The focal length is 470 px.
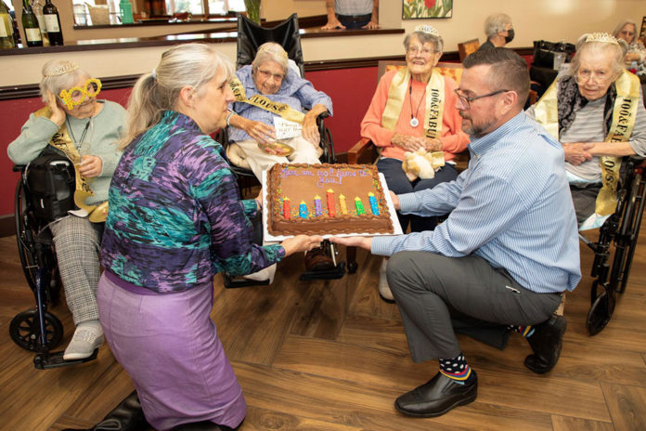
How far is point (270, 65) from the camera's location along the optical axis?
255 cm

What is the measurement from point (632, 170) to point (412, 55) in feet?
4.03

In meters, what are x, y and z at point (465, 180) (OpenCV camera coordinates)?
(0.57, -0.14, 1.90)

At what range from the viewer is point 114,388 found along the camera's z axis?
1.83 meters

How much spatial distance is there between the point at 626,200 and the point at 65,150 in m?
2.47

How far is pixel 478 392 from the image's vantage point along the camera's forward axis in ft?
5.93

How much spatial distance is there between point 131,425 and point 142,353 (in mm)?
403

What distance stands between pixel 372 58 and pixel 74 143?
106 inches

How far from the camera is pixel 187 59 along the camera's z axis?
4.37 ft

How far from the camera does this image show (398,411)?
172 centimetres

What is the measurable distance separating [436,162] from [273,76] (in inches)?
39.3

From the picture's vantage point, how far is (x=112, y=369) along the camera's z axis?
1.93 metres

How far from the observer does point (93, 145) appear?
2107mm

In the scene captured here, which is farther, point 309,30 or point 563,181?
point 309,30

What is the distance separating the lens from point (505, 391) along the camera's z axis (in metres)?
1.80

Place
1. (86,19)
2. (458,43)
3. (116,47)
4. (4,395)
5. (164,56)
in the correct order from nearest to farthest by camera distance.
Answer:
(164,56)
(4,395)
(116,47)
(458,43)
(86,19)

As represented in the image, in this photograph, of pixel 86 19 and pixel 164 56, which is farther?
pixel 86 19

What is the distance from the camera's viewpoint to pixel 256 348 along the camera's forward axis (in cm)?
204

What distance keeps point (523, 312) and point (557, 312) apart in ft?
1.66

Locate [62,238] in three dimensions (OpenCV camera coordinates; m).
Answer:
(-1.07, 0.09, 1.94)

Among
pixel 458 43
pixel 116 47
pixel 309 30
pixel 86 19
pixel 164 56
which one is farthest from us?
pixel 86 19

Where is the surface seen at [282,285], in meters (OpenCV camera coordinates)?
(-0.21, 0.37, 2.50)

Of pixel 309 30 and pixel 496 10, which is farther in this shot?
pixel 496 10
